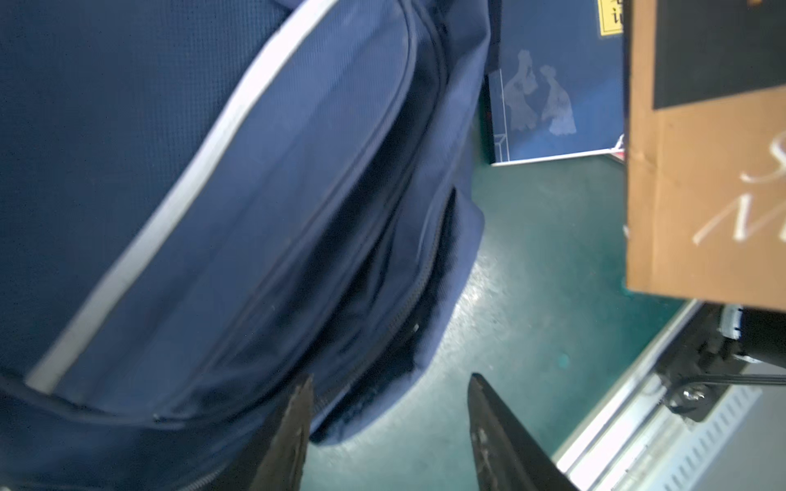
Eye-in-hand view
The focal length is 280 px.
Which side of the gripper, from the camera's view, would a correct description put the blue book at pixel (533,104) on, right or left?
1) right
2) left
1)
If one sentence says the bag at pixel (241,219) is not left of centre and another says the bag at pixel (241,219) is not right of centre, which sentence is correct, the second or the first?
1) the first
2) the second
2)
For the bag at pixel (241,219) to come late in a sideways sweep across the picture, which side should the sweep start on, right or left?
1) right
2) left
1)
